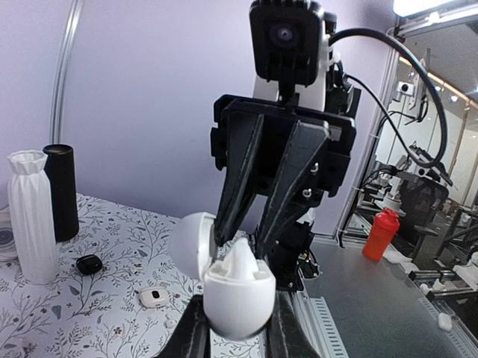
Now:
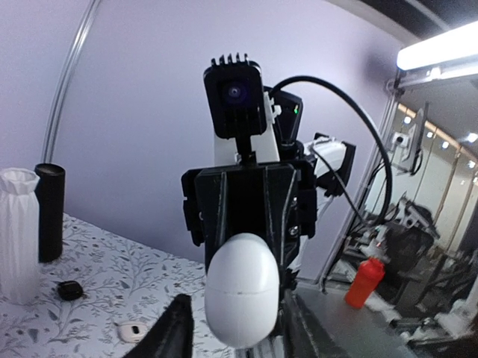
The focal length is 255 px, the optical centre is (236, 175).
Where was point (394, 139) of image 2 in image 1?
[399, 87]
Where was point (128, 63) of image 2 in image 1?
[123, 38]
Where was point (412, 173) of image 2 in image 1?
[419, 120]
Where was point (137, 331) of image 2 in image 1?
[157, 296]
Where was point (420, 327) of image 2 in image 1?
[439, 279]
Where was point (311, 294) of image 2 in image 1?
[329, 248]
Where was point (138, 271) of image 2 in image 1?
[155, 238]
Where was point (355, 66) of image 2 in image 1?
[353, 17]
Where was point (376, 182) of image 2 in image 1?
[386, 131]
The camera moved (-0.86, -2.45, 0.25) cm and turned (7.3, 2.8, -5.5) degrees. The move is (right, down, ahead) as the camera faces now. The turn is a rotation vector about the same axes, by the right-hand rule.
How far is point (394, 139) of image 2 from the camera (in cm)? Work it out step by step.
Same point in image 1: (399, 87)
Lens distortion: too large to triangulate
Depth ≈ 72.4 cm
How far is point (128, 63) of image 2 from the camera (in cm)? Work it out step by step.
Same point in image 1: (123, 38)
Lens distortion: too large to triangulate
Depth ≈ 66.9 cm
